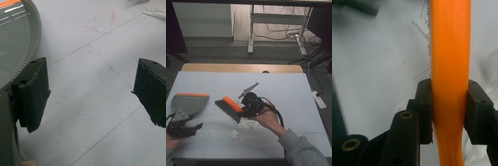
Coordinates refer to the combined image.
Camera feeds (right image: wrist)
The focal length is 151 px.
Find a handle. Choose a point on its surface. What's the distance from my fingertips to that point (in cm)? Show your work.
Where the fingertips would meet: at (445, 91), depth ≈ 11.2 cm
Handle: at (449, 69), depth ≈ 8.4 cm
Forward = object depth - fingertip depth = 8.4 - 11.2 = -2.8 cm
Right of the fingertips ≈ 0.0 cm
Down from the fingertips ≈ -1.4 cm
Distance = √(forward² + right² + down²) = √((-2.8)² + 0.0² + (-1.4)²) = 3.1 cm
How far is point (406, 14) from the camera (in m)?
0.27
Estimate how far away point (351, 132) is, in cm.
21.9
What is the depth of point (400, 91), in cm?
22.6
